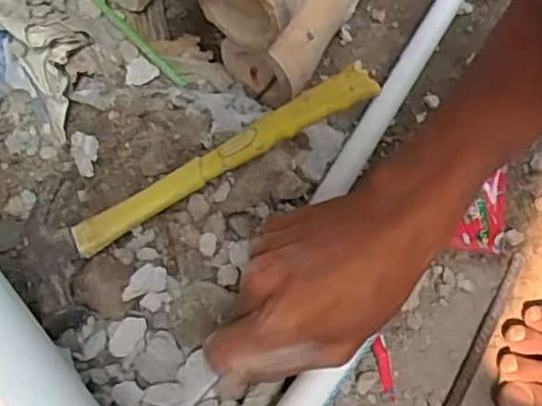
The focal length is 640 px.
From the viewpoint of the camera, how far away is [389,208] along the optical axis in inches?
13.19

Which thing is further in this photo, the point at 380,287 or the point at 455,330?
the point at 455,330

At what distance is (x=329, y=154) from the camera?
50.8cm

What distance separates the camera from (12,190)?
48.0 cm

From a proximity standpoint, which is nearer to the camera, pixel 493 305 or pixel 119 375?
pixel 119 375

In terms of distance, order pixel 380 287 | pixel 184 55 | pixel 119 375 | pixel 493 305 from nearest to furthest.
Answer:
pixel 380 287, pixel 119 375, pixel 493 305, pixel 184 55

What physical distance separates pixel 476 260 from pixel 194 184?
220 millimetres

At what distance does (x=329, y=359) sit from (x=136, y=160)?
0.712 ft

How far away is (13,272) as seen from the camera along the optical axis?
0.458 meters

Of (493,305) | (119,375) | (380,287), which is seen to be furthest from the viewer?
(493,305)

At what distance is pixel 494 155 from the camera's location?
0.336 metres

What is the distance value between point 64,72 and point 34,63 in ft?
0.085

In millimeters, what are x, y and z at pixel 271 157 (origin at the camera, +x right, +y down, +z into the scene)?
(0, -32, 439)

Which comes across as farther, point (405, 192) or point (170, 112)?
point (170, 112)

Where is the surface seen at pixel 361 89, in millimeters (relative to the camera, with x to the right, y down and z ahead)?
(60, -75, 423)

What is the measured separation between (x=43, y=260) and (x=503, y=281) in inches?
13.20

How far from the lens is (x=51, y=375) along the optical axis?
1.082 feet

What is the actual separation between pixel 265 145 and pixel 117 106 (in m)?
0.134

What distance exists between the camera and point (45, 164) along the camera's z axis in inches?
19.49

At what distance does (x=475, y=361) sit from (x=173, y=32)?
1.212 ft

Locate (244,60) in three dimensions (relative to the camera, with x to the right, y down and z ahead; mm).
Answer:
(-21, -115, 512)

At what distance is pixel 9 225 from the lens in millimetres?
466

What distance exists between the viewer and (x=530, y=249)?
19.59 inches
